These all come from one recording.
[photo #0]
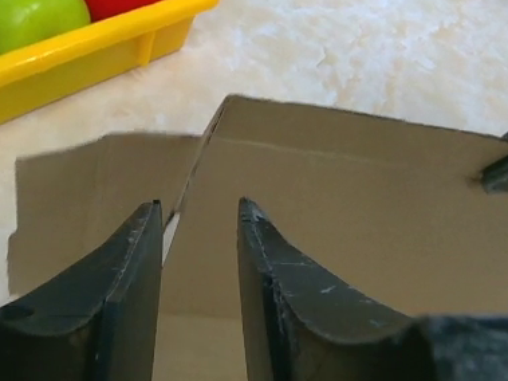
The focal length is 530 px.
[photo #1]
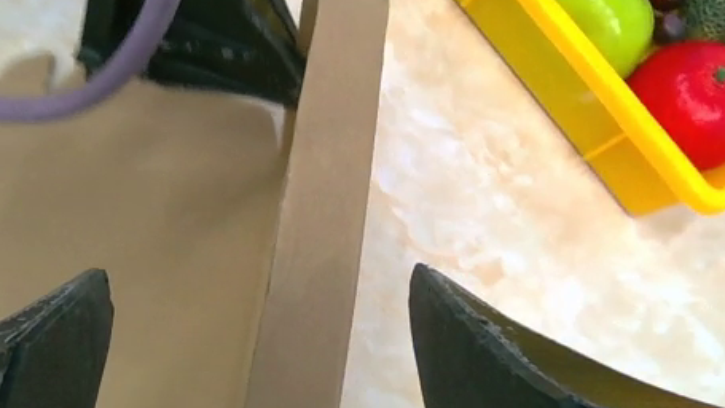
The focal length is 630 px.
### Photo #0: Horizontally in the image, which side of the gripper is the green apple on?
left

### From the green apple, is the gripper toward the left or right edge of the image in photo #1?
left

